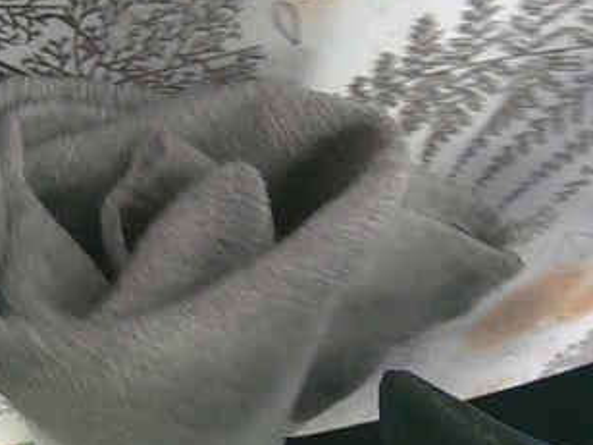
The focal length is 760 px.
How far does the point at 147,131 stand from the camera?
0.11 m

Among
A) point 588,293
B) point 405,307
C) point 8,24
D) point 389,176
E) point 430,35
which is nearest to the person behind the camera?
point 8,24

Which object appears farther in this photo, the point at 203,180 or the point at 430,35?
the point at 430,35

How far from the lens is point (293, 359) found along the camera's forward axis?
12.2 centimetres

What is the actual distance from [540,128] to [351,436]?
8.8cm

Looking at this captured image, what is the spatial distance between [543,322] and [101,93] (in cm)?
23.1

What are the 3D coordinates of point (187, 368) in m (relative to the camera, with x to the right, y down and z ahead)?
(-0.016, 0.021, 0.109)

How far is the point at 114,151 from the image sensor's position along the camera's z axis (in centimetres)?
11.1

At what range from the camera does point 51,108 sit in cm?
10.4

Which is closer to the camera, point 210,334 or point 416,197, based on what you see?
point 210,334

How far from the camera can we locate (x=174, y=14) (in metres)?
0.11

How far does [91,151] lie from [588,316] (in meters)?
0.26

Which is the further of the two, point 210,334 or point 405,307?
point 405,307

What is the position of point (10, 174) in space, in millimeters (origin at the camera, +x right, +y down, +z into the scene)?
(-39, -7, 100)

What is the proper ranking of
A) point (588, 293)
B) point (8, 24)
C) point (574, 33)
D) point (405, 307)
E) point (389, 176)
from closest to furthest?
point (8, 24) < point (389, 176) < point (574, 33) < point (405, 307) < point (588, 293)

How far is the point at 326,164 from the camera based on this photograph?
12.4cm

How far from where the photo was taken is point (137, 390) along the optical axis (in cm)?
10.8

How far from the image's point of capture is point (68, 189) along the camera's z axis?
11.0 cm

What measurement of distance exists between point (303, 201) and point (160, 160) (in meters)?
0.03

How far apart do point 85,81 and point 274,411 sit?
65 mm

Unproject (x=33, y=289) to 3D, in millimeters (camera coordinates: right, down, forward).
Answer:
(-37, 9, 104)

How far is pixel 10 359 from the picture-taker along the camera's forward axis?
0.10 metres
